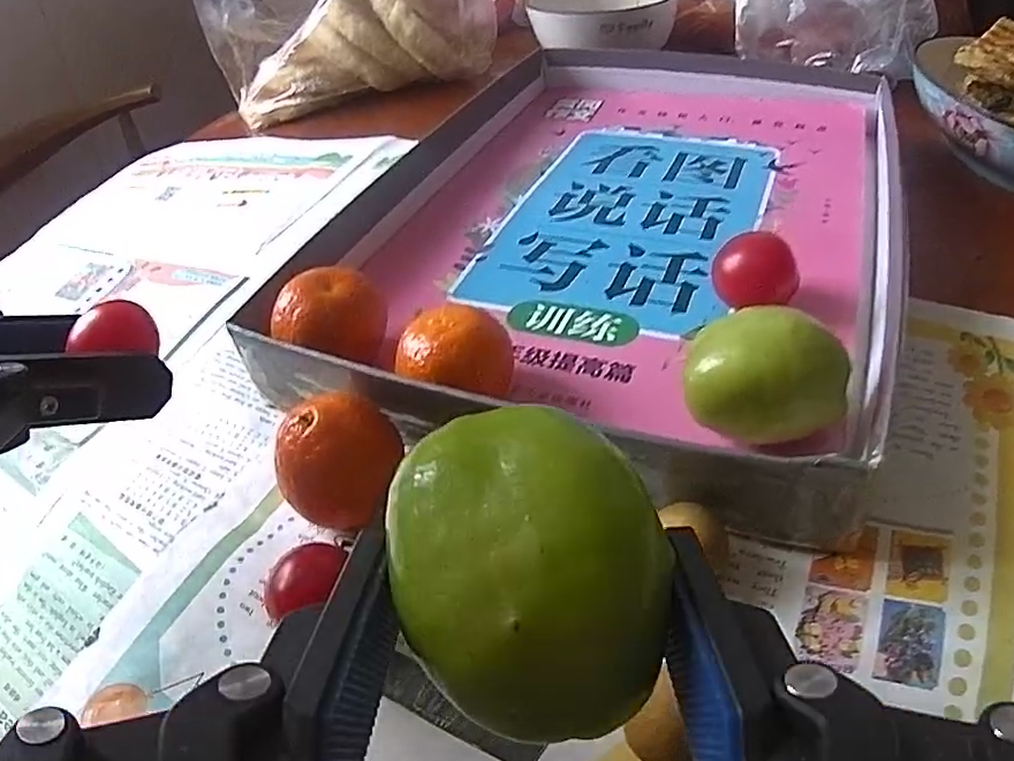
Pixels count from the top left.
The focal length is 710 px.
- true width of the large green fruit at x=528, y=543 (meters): 0.041
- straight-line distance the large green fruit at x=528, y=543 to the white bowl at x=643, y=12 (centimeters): 45.0
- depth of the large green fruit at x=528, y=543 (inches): 3.6
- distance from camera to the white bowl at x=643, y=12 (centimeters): 44.5
